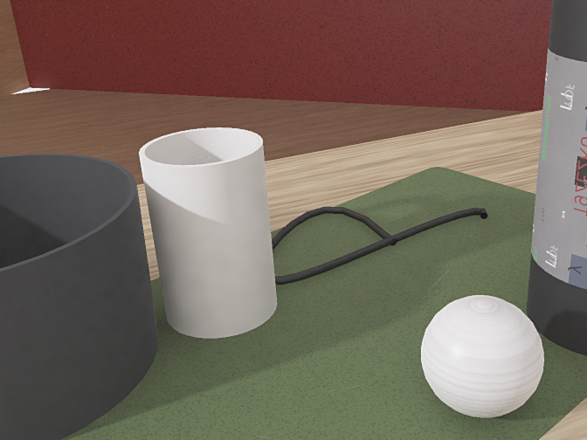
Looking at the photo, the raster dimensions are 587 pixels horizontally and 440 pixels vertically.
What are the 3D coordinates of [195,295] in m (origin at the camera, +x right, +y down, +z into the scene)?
(-0.056, 0.043, 0.398)

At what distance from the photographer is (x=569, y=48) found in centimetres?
32.1

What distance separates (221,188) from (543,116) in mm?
173

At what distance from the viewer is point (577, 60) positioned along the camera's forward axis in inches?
12.52

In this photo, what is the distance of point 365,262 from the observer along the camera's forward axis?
0.480 meters

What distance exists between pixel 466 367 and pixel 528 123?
0.505m

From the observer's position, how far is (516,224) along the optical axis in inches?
20.37

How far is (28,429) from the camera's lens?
0.327m

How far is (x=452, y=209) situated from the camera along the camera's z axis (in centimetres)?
55.0

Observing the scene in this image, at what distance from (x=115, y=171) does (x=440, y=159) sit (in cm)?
35.1

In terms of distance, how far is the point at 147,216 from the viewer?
1.900 ft

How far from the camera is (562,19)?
0.323 meters

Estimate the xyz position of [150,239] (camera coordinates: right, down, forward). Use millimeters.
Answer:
(-109, 15, 539)

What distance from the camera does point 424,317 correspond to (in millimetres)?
412

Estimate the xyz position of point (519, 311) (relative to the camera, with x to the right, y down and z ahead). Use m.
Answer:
(0.104, 0.042, 0.318)

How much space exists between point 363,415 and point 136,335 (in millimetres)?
124
